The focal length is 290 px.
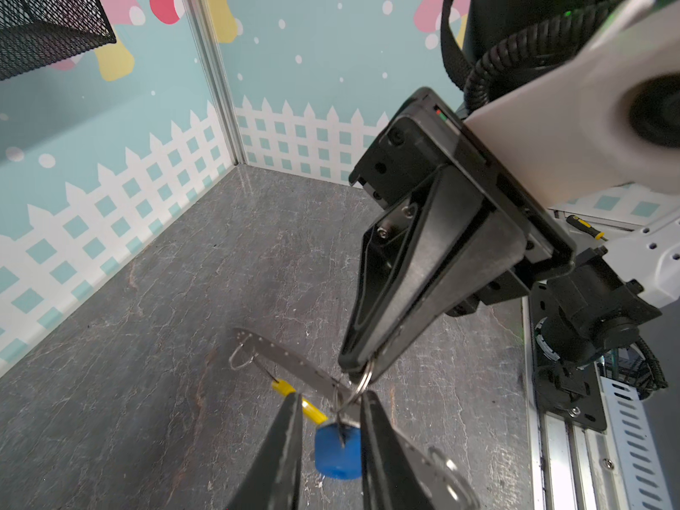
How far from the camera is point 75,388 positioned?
0.395m

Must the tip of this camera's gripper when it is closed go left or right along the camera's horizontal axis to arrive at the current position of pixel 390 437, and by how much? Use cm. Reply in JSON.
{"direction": "right", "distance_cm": 1.7}

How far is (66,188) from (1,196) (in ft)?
0.261

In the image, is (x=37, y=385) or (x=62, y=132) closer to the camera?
(x=37, y=385)

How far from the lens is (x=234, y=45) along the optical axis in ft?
2.033

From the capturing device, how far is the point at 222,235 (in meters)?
0.596

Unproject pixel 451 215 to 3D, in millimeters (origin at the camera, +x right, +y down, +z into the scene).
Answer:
(43, -15, 112)

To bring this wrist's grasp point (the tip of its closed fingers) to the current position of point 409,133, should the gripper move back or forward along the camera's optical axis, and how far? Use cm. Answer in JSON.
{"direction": "forward", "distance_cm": 2.6}

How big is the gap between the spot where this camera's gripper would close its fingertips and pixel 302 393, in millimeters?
323

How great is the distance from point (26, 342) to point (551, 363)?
81.3 centimetres

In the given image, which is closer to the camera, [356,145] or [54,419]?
[54,419]

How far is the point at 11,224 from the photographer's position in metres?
0.408

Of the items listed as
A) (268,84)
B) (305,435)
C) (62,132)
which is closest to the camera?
(305,435)

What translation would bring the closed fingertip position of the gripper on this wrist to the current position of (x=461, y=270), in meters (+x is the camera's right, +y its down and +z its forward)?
(0.050, -0.043, 0.014)

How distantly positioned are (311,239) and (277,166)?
0.330 m

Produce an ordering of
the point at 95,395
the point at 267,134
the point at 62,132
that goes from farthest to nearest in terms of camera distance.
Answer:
the point at 267,134 → the point at 62,132 → the point at 95,395

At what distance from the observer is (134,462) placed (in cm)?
34.0

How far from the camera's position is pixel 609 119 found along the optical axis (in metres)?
0.083

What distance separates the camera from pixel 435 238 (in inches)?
4.30

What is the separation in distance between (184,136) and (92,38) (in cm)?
32.9

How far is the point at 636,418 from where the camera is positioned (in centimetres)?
36.5

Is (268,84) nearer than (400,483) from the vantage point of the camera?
No

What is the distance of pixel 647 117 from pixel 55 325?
0.736m

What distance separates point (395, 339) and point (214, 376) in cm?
38.6

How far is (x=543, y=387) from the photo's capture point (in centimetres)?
37.9

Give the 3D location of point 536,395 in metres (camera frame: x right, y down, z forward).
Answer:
(0.250, 0.167, 0.379)

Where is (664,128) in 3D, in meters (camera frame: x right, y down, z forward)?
(0.084, -0.031, 0.076)
